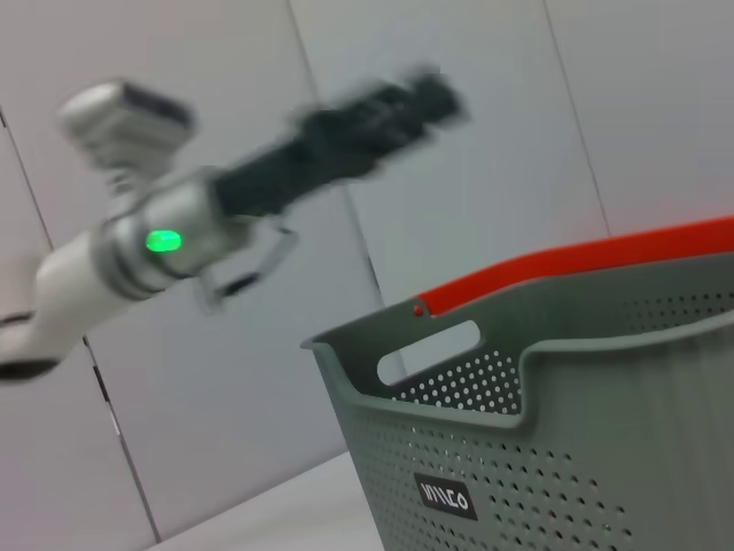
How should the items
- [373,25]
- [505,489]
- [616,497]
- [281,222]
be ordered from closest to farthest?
1. [616,497]
2. [505,489]
3. [373,25]
4. [281,222]

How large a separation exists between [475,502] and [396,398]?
0.220 meters

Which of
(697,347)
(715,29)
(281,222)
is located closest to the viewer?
(697,347)

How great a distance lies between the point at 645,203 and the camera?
1.848 feet

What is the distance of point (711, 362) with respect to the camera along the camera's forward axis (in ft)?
0.817

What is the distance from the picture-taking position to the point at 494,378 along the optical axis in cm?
63.6

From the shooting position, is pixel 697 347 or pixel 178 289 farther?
pixel 178 289

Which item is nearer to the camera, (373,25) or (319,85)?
(373,25)

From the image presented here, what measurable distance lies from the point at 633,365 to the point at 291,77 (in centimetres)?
75.7

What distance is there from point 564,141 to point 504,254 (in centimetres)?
14.8

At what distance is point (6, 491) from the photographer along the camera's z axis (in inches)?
29.82

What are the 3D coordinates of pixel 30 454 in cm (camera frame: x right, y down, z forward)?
(-37.7, 19.2, 77.0)

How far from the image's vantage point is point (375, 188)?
88.9 cm

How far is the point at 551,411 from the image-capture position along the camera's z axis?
300 mm

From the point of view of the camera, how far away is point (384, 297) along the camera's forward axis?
95.8cm

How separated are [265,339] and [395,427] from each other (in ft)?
1.593

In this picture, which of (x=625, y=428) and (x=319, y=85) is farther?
(x=319, y=85)

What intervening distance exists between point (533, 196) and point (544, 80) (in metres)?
0.108

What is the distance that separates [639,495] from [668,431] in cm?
3.5

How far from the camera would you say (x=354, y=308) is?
3.106 ft

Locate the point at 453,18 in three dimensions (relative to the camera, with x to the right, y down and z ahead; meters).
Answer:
(0.079, -0.257, 0.690)

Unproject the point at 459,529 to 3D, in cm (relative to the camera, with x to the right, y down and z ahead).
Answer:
(4.9, 14.4, 40.1)

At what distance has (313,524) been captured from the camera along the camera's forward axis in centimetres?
70.9
